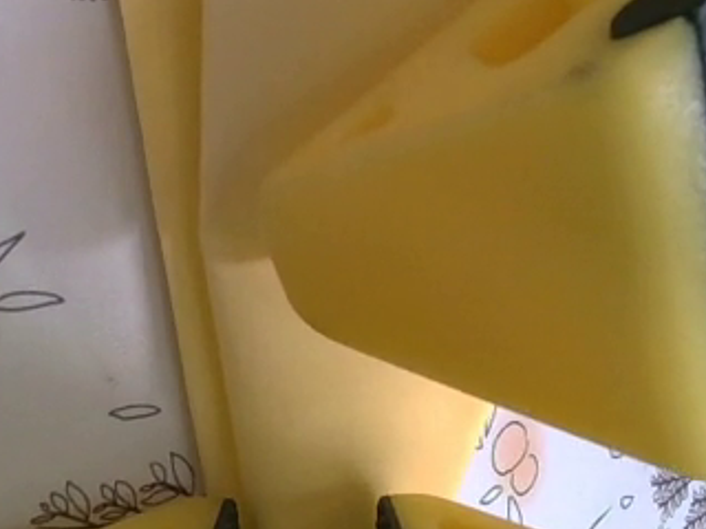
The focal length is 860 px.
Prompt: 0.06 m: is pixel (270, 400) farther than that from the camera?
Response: yes

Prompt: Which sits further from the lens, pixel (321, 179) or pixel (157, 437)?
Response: pixel (157, 437)

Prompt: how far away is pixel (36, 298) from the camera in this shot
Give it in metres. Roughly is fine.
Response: around 0.08 m

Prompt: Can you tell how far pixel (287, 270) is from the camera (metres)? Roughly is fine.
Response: around 0.08 m

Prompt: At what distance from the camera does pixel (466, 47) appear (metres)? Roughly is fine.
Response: around 0.07 m

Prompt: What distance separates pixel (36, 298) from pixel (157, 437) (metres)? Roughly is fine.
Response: around 0.02 m

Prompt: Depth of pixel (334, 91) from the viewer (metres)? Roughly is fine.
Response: around 0.08 m

